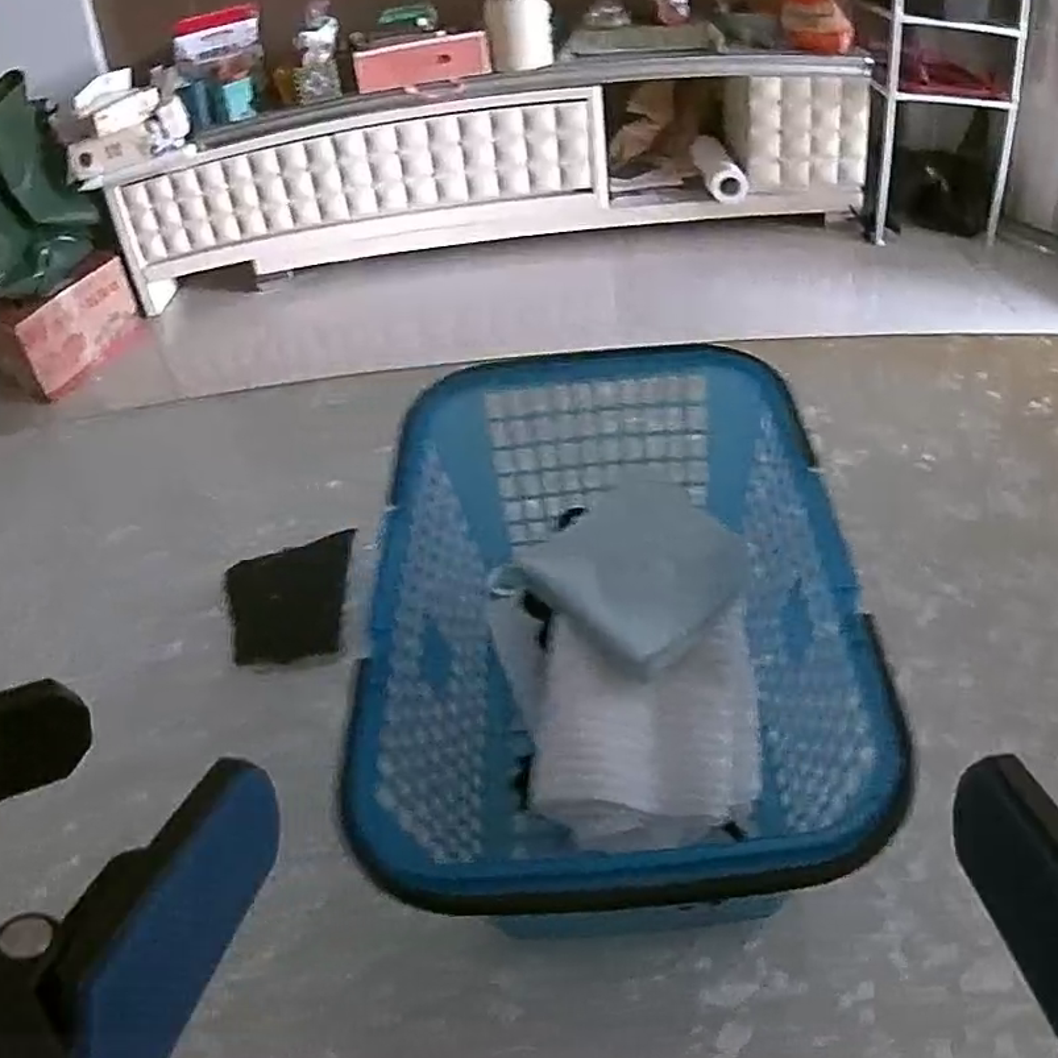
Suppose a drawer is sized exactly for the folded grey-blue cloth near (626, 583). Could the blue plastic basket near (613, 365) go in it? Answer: No
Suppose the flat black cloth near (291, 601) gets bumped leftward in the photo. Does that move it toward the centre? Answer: No
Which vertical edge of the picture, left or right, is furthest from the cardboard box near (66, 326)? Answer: Right
